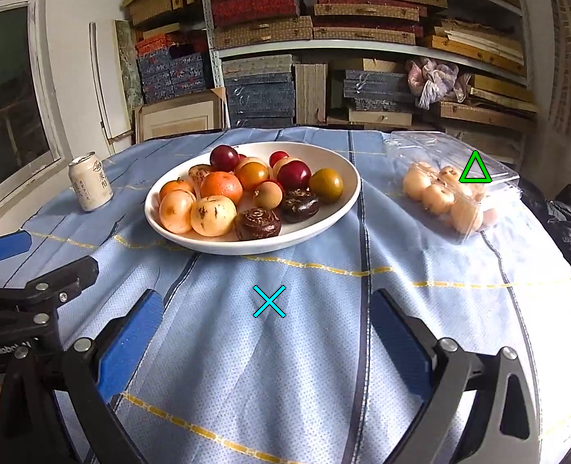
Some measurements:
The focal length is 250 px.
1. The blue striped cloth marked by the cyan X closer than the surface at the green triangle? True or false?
true
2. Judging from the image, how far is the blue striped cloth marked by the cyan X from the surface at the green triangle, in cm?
roughly 48 cm
